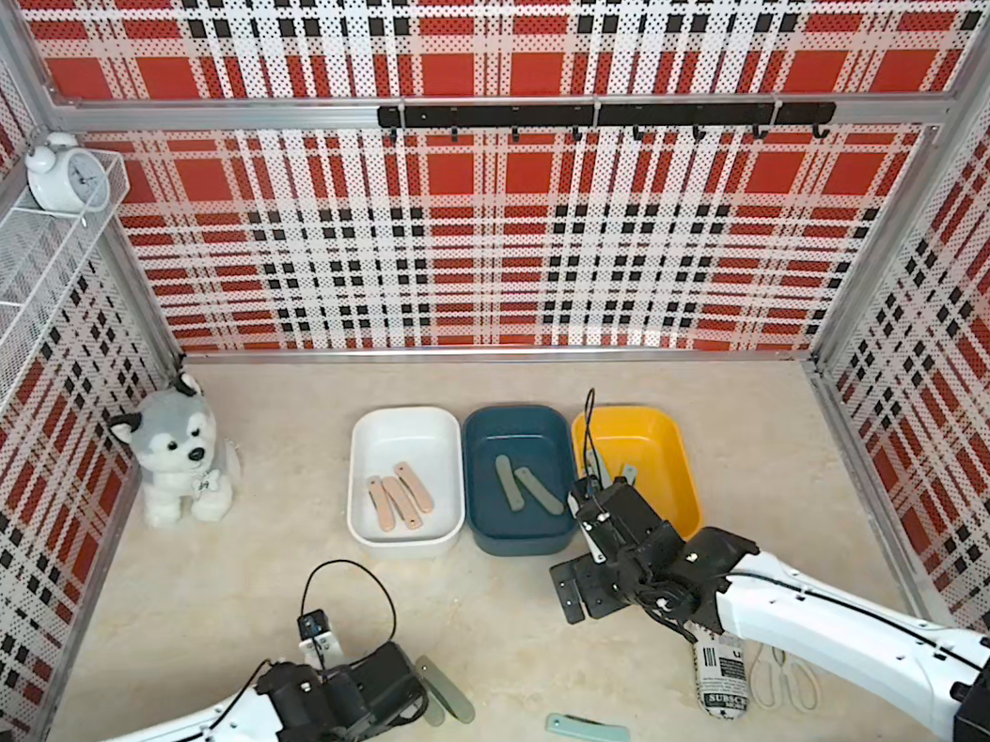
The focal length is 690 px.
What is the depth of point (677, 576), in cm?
59.0
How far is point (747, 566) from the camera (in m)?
0.58
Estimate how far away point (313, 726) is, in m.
0.57
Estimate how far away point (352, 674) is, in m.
0.65
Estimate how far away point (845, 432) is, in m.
1.19
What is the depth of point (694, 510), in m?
0.96
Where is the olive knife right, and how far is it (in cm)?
(553, 504), 103.2 cm
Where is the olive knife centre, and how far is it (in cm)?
(504, 466), 107.6 cm
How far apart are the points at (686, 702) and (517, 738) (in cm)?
21.7
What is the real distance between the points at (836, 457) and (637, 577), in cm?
61.5
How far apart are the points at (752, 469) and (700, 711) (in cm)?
41.5
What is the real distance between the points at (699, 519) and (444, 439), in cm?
39.5
